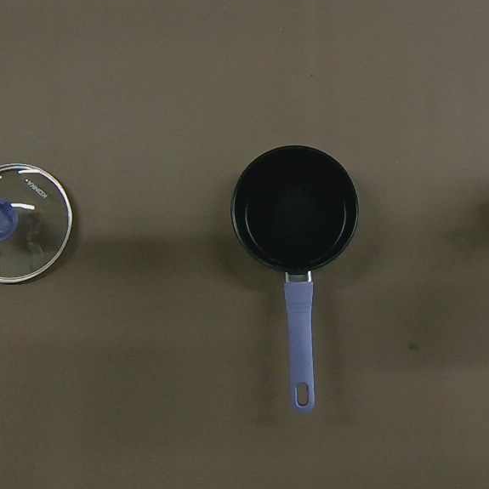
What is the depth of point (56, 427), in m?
0.819
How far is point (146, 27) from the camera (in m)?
0.910
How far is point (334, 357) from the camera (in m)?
0.850
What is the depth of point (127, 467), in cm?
82.0
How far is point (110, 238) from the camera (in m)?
0.863
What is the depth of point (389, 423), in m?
0.833
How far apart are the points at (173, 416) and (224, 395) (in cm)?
7.5
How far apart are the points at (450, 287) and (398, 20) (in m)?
0.420
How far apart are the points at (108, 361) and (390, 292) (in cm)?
42.3
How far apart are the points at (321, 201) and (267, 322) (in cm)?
19.6
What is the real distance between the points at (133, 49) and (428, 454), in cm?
74.1
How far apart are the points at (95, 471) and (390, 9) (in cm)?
81.0
